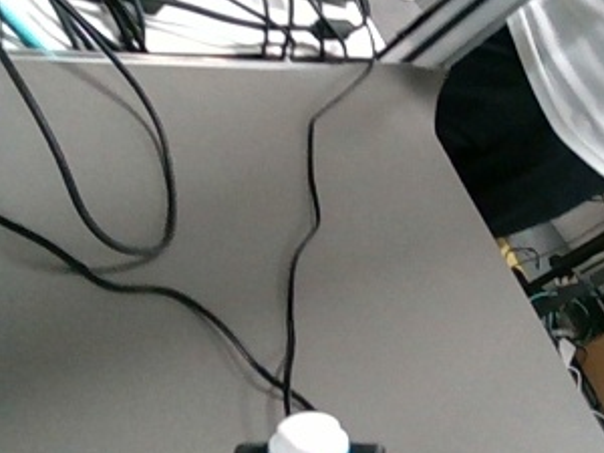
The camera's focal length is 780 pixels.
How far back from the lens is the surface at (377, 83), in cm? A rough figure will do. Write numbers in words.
Seventy-seven centimetres

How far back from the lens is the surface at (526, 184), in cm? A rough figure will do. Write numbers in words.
One hundred five centimetres

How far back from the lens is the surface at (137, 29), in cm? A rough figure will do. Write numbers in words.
Fifty-six centimetres

